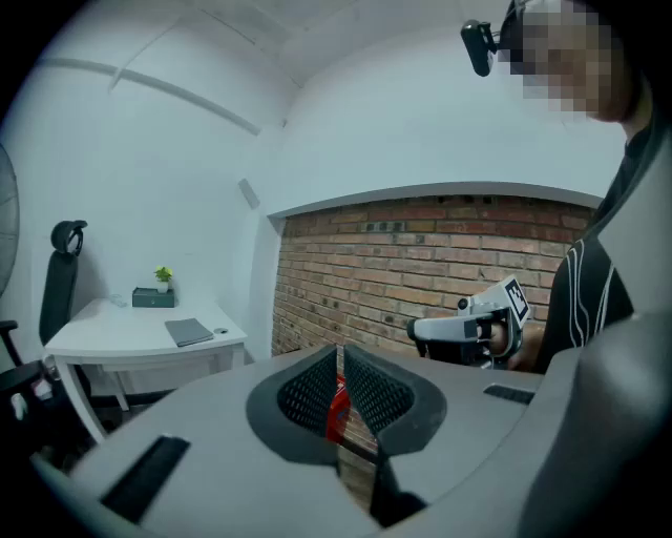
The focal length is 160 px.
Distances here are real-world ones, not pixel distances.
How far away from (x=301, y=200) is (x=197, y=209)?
0.691 meters

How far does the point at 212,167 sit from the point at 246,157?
27.0 centimetres

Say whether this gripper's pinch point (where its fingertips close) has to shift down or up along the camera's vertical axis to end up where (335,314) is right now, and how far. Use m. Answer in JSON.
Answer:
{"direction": "down", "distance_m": 0.188}

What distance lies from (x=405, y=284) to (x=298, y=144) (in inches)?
44.18

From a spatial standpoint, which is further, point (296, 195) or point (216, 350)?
point (296, 195)

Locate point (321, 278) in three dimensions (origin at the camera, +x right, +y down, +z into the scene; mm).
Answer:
(-84, 62, 873)

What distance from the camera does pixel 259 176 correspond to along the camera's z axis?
0.993 meters

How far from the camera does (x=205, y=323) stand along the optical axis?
0.593 metres

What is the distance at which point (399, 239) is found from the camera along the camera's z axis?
0.642m

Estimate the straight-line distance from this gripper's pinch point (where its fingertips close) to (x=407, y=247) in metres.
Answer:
0.598

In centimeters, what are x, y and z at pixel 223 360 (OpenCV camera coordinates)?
(-48.7, 39.9, 53.4)

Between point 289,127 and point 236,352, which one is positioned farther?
point 289,127

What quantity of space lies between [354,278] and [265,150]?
117.2cm

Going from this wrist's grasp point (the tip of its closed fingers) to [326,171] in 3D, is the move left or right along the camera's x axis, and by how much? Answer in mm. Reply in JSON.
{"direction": "left", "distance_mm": 63}

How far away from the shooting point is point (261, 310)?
1073 millimetres

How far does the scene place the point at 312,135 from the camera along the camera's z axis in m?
0.852

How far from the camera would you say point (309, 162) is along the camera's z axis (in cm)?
82.7

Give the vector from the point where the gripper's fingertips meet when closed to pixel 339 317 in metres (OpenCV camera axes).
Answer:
(0.006, 0.199, 0.666)

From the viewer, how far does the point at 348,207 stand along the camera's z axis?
81.6 cm

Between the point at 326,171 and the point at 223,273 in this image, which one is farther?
the point at 223,273

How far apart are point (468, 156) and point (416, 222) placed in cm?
31.9

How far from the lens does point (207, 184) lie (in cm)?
79.7

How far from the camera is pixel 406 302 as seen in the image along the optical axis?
1.956ft

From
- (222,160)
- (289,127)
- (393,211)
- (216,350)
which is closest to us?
(216,350)

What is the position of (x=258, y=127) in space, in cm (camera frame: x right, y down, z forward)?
(-61.0, -109.8, 92.2)

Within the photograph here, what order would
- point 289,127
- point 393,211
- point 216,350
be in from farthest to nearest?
1. point 289,127
2. point 393,211
3. point 216,350

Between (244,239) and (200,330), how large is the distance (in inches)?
28.83
